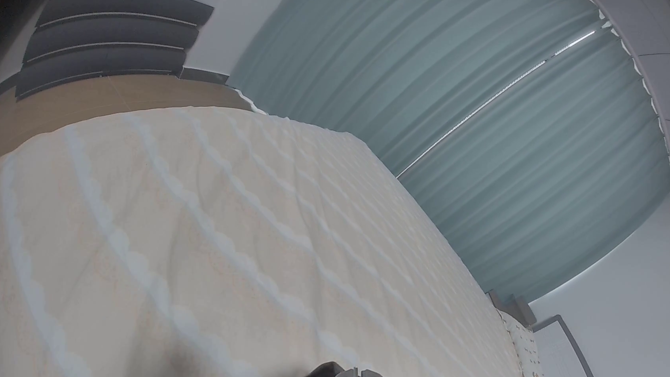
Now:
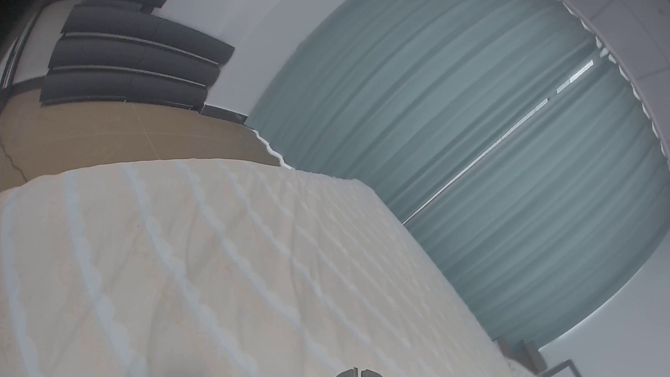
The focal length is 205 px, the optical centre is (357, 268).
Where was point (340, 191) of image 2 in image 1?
[334, 141]
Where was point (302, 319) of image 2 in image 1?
[313, 249]
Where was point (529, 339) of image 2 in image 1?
[519, 293]
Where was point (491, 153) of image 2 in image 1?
[486, 107]
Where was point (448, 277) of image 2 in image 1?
[442, 231]
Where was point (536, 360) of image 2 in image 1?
[526, 313]
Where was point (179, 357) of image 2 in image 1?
[200, 280]
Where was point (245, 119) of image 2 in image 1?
[226, 79]
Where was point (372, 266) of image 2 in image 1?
[371, 210]
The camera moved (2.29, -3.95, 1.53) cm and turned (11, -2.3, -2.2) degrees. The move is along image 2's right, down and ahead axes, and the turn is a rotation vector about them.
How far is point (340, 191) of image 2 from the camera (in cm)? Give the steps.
In image 1: (334, 141)
Lens distortion: too large to triangulate
Estimated depth ~ 70.8 cm
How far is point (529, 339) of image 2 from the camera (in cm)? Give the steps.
In image 1: (519, 293)
Lens distortion: too large to triangulate
Estimated depth ~ 148.8 cm
